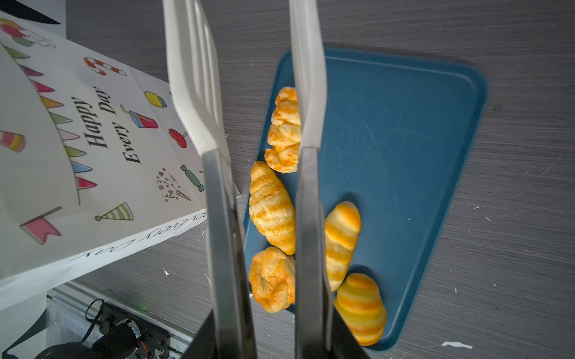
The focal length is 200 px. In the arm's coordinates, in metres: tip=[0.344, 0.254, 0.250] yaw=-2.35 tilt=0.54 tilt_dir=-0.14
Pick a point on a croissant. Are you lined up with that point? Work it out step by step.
Croissant: pixel (358, 303)
Spot straight below the gripper: (322, 210)
Error right in the picture ≈ 0.050 m
Error up in the picture ≈ -0.108 m
Picture right, in the arm's axes = (cos(yaw), sin(yaw)) = (cos(-2.35), sin(-2.35)) = (-0.703, -0.711)
Picture up, in the arm's axes = (-sin(yaw), cos(yaw)) = (0.711, -0.703)
Move = error right × picture right + error up × picture up = 0.050 × (-0.703, -0.711) + (-0.108) × (0.711, -0.703) = (-0.112, 0.040) m
Goal = tip + move = (0.344, 0.254) + (-0.112, 0.040) = (0.232, 0.294) m
Length of the move = √((-0.112)² + 0.040²) = 0.119 m
Lined up (within 0.02 m)? 0.119 ≥ 0.02, so no
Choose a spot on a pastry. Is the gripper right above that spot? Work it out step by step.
Pastry: pixel (272, 269)
Spot straight below the gripper: (322, 210)
Error right in the picture ≈ -0.068 m
Error up in the picture ≈ -0.080 m
Picture right, in the arm's axes = (cos(yaw), sin(yaw)) = (cos(-2.35), sin(-2.35)) = (-0.703, -0.711)
Picture up, in the arm's axes = (-sin(yaw), cos(yaw)) = (0.711, -0.703)
Move = error right × picture right + error up × picture up = -0.068 × (-0.703, -0.711) + (-0.080) × (0.711, -0.703) = (-0.009, 0.105) m
Goal = tip + move = (0.344, 0.254) + (-0.009, 0.105) = (0.335, 0.359) m
Length of the move = √((-0.009)² + 0.105²) = 0.105 m
Lined up (within 0.02 m)? 0.105 ≥ 0.02, so no
